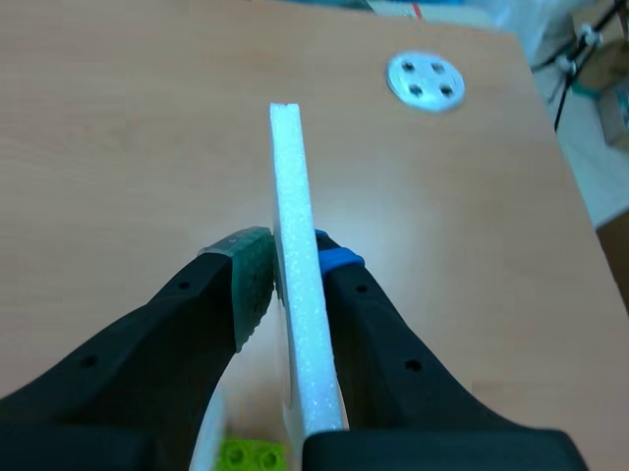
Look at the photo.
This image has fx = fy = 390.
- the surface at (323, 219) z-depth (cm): 27
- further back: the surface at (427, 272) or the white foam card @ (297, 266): surface at (427, 272)
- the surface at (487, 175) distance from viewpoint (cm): 31
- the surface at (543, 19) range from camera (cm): 133
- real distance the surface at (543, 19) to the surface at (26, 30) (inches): 61
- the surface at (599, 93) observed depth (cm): 152
